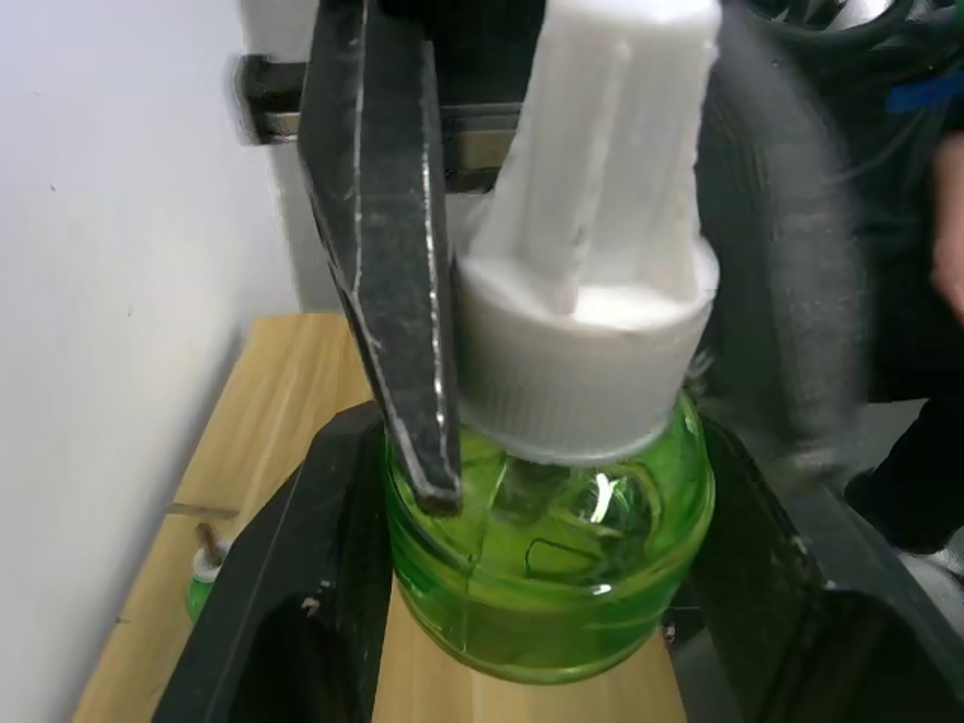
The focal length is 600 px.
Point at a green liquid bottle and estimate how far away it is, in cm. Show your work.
Pixel: (539, 586)
Edges: (396, 573), (707, 528)
Apparent size = sqrt((707 - 396)^2 + (573 - 528)^2) = 314 px
Physical size: about 3.7 cm
Depth = focal length * physical size / apparent size = 600 * 3.7 / 314 = 7.1 cm
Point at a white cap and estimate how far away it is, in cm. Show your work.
Pixel: (588, 267)
Edges: (478, 231), (698, 233)
Apparent size = sqrt((698 - 478)^2 + (233 - 231)^2) = 220 px
Physical size: about 2.0 cm
Depth = focal length * physical size / apparent size = 600 * 2.0 / 220 = 5.5 cm
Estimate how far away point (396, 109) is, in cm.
6.1
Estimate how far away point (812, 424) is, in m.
0.063
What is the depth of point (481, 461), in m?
0.063
